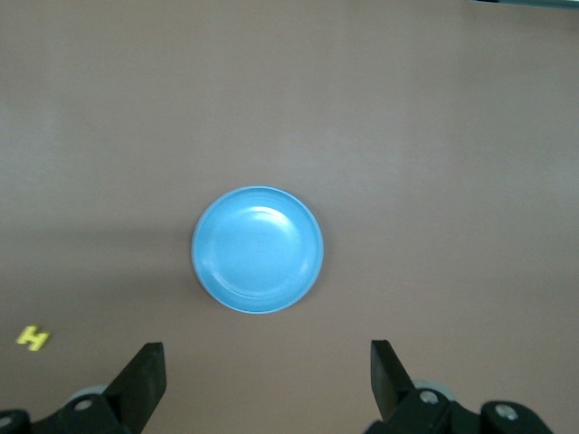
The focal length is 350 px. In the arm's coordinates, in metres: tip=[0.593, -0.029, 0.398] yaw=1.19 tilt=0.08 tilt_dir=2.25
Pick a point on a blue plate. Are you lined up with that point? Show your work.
Blue plate: pixel (258, 244)
Going straight down, the gripper lands at: (272, 244)
Gap right in the picture ≈ -0.023 m
Gap up in the picture ≈ 0.001 m
Picture right, in the arm's axes = (cos(yaw), sin(yaw)) = (cos(1.19), sin(1.19)) = (0.372, 0.928)
Picture up, in the arm's axes = (-sin(yaw), cos(yaw)) = (-0.928, 0.372)
Move = gap right * picture right + gap up * picture up = -0.023 * (0.372, 0.928) + 0.001 * (-0.928, 0.372) = (-0.009, -0.021) m
New position = tip + move = (0.593, -0.029) + (-0.009, -0.021) = (0.584, -0.050) m
Length of the move = sqrt((-0.009)^2 + (-0.021)^2) = 0.023 m
Lined up (within 0.02 m)? 0.023 >= 0.02, so no
